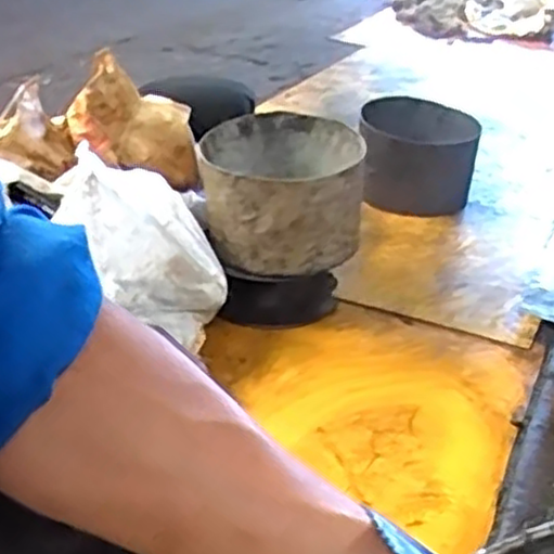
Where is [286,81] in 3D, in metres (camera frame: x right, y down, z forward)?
(0.034, -0.606, 2.489)

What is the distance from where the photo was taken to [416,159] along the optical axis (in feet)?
5.768

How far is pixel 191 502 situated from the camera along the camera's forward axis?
13.39 inches

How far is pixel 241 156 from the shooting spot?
146.7 centimetres

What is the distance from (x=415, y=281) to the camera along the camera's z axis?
155.9 centimetres

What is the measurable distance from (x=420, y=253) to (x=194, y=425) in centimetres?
134.5

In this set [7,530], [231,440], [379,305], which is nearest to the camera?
[231,440]

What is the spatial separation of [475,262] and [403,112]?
0.429 meters

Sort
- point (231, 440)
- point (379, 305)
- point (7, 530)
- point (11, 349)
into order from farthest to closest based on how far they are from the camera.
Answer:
point (379, 305)
point (7, 530)
point (231, 440)
point (11, 349)

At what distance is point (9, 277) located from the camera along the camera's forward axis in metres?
0.325

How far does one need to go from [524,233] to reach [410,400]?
2.193ft

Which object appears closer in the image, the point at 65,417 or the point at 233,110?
the point at 65,417

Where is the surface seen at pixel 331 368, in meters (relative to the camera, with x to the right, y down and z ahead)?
(0.094, 0.158, 1.336)

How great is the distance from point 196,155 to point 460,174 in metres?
0.642

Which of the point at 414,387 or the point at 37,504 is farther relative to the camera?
the point at 414,387

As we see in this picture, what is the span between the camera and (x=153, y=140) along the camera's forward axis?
1435mm

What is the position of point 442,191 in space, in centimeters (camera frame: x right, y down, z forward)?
(37.7, -19.3, 176.6)

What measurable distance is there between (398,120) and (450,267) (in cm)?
39.2

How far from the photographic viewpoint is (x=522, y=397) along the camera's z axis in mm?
1240

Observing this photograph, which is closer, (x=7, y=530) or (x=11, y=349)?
(x=11, y=349)

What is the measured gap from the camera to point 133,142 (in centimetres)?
142.2

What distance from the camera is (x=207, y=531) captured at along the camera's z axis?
34.1 centimetres

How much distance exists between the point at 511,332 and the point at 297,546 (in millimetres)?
1135
